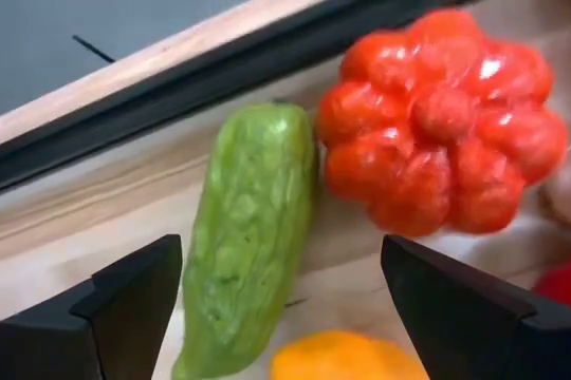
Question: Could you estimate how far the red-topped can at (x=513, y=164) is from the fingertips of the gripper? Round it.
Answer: No red-topped can in this image.

